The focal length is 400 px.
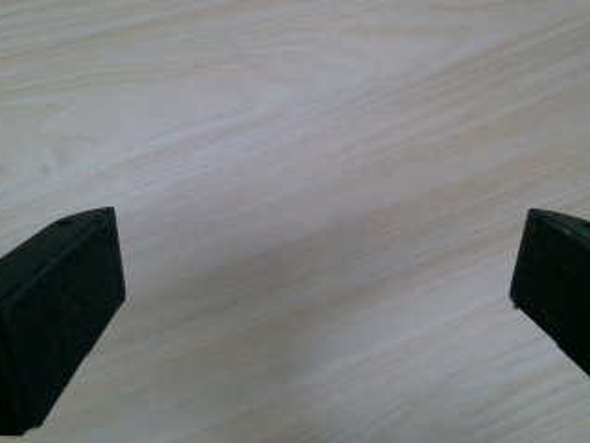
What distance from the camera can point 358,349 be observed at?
17.4cm

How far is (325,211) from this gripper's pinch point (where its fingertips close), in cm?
7.5

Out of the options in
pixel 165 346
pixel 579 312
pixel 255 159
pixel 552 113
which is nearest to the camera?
pixel 579 312

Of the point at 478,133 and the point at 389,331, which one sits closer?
the point at 389,331

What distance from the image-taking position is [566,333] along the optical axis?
82 millimetres

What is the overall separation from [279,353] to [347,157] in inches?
3.74

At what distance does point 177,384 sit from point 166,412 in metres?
0.011

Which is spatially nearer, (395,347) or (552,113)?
(395,347)

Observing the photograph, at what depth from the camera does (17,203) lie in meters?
0.168

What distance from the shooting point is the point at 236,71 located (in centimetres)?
19.5

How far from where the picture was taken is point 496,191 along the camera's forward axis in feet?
0.654

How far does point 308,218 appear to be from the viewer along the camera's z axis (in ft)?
0.603

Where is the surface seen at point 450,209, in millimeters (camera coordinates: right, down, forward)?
(75, -6, 194)

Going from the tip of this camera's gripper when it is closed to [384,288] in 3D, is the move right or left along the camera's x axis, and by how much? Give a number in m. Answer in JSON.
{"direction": "right", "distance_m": 0.032}

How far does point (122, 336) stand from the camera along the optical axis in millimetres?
163

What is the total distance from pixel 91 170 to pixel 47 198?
0.022 meters

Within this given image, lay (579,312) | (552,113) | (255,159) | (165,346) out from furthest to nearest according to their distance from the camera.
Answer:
(552,113)
(255,159)
(165,346)
(579,312)

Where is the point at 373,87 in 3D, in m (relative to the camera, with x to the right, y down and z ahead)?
(0.040, -0.068, 0.203)

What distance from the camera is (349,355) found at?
0.173 m

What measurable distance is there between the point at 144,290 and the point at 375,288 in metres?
0.100

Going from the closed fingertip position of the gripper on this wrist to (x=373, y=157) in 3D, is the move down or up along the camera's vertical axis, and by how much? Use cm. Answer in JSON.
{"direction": "up", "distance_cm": 3.3}

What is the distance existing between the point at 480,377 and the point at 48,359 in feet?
0.568

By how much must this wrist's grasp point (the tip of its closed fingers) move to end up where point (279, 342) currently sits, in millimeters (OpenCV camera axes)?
(-15, 49, 59)

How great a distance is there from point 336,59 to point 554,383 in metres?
0.184

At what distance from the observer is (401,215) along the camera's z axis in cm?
19.0

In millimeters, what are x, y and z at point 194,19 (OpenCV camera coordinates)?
(-50, -101, 198)

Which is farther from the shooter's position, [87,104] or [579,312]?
[87,104]
